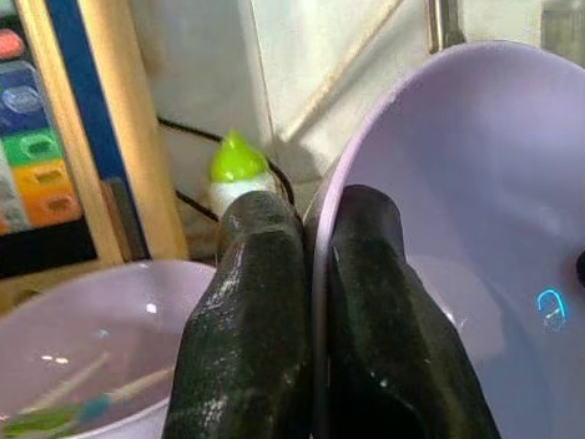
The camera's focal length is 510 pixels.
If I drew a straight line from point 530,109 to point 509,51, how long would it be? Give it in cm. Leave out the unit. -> 2.4
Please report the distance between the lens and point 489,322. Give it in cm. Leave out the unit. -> 16.7
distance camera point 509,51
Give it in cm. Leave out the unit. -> 13.9
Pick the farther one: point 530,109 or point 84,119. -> point 84,119
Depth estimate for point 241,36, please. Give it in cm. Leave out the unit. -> 44.5
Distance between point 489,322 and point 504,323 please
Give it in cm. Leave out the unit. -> 0.6
